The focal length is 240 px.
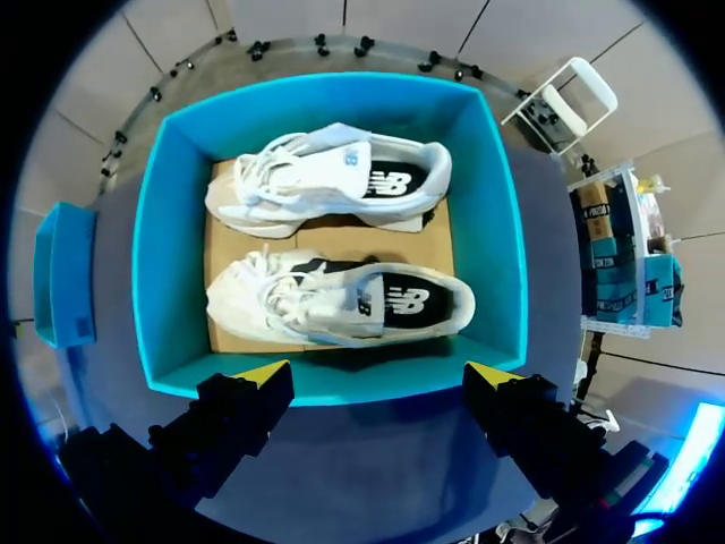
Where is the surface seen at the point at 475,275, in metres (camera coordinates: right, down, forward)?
(0.113, -0.004, 0.264)

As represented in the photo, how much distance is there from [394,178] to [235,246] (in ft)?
0.739

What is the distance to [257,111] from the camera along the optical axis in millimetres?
195

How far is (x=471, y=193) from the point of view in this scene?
25.2 centimetres

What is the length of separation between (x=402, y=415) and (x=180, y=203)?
0.417 m

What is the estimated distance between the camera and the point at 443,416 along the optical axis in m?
0.315

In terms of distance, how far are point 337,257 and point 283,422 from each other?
0.827ft

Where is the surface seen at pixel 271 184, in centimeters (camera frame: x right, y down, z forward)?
(-10.5, -9.3, 20.3)

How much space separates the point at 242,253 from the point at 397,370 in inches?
9.46

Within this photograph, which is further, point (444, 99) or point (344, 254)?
point (344, 254)

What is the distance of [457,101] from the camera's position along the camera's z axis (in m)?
0.209

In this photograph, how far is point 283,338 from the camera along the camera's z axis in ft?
0.676

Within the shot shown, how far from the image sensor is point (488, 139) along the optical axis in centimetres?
19.7

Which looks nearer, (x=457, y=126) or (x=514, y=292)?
(x=514, y=292)

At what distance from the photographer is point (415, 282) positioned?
0.852ft

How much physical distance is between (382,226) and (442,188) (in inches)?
3.95

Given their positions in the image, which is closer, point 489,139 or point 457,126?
point 489,139

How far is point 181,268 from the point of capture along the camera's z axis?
0.218 m

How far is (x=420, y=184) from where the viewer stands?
262 millimetres

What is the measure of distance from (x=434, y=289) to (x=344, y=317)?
0.366 feet

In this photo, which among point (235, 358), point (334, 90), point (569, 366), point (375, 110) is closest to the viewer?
point (334, 90)

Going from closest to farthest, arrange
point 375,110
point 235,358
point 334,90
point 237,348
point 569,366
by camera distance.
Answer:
1. point 334,90
2. point 375,110
3. point 235,358
4. point 237,348
5. point 569,366

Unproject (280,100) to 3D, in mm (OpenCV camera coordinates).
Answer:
(-106, -192, 187)
